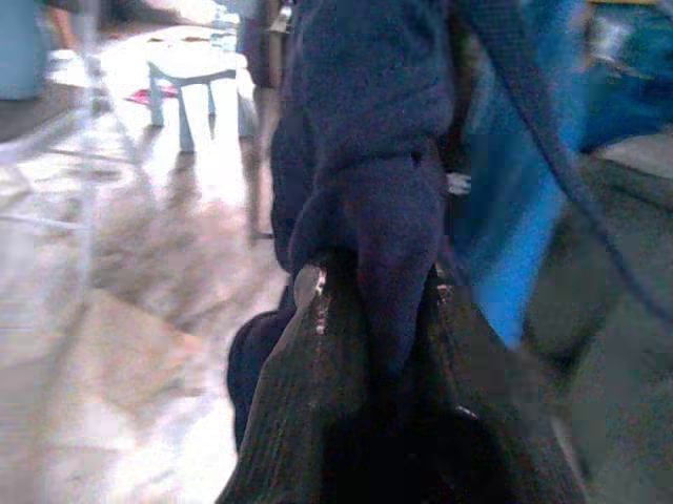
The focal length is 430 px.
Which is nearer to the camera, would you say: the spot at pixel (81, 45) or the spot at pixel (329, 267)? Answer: spot at pixel (329, 267)
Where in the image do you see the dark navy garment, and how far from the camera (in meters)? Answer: (367, 137), 0.075 meters
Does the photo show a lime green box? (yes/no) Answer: no
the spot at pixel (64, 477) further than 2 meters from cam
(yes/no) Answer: no
